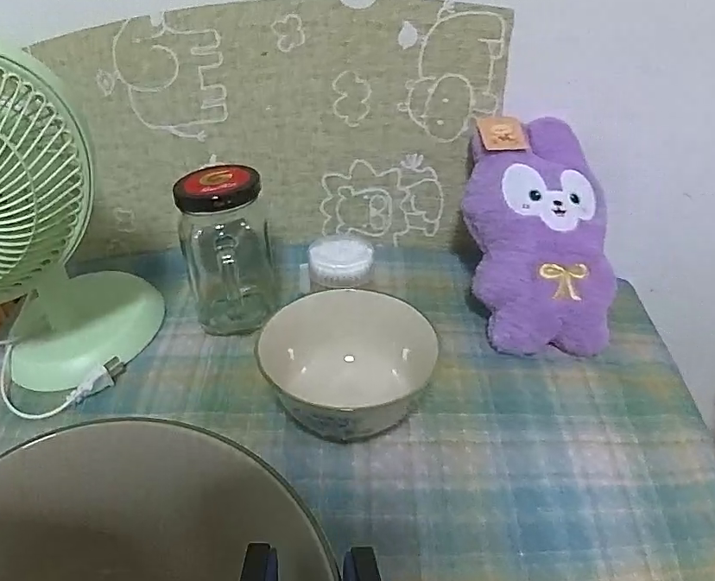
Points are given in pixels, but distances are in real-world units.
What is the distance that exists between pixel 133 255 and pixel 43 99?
32.3 centimetres

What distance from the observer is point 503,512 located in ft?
1.07

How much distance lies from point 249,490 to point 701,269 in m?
0.66

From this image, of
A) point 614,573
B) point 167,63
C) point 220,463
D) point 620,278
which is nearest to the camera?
point 220,463

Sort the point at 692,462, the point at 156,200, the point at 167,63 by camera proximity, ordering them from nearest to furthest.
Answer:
1. the point at 692,462
2. the point at 167,63
3. the point at 156,200

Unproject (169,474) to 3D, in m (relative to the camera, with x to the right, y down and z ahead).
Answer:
(-0.052, 0.050, 0.134)

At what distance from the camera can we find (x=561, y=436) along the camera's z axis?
0.38 meters

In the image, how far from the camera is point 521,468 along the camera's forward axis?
0.36 metres

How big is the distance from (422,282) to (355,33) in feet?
0.84

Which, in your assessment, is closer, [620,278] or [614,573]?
[614,573]

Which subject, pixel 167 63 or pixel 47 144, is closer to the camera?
pixel 47 144

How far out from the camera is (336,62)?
0.47 m

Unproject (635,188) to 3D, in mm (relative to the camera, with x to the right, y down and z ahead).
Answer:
(304, -129, 529)

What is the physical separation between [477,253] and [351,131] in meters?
0.19

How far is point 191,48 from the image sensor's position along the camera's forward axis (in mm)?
455

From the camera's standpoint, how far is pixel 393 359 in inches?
15.60

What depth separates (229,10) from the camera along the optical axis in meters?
0.44

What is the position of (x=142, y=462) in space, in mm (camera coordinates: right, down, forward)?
(-60, 47, 135)

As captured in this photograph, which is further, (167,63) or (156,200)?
(156,200)

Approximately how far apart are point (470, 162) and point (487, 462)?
303mm

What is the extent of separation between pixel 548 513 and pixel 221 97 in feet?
1.49

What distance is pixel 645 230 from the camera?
55.8 cm

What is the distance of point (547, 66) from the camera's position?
1.524 ft
